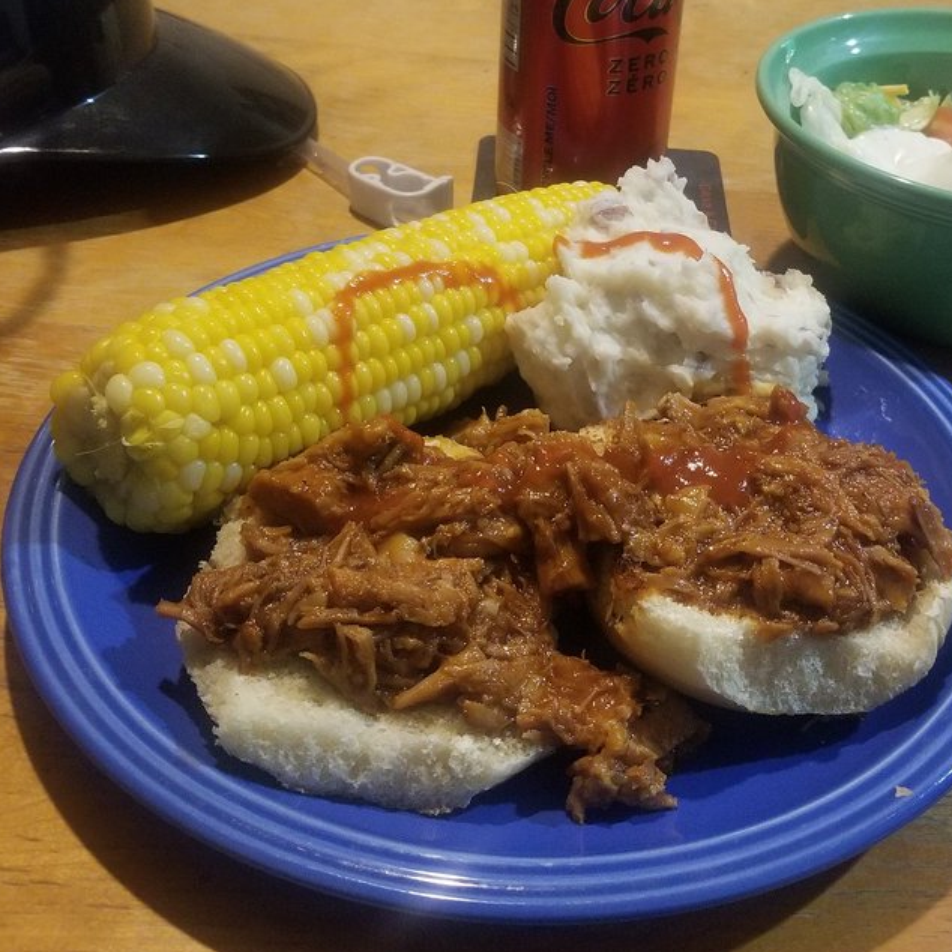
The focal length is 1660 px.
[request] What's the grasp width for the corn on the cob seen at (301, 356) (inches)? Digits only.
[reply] 2.0
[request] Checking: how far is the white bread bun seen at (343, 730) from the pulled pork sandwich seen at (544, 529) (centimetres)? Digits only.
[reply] 7.5
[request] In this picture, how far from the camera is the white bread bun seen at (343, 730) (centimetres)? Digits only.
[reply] 39.4
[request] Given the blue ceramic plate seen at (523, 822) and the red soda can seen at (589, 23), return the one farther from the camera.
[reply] red soda can
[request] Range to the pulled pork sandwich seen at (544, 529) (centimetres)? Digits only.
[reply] 43.4
